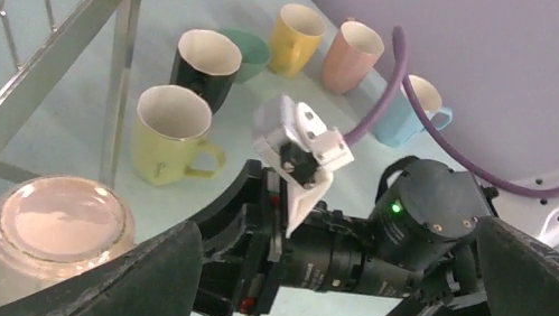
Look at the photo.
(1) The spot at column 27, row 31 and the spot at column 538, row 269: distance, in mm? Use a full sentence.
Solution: A string stretched from the spot at column 27, row 31 to the spot at column 538, row 269 would measure 758 mm.
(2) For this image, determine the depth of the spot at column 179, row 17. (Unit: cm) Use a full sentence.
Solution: In camera coordinates, the spot at column 179, row 17 has a depth of 84.9 cm.
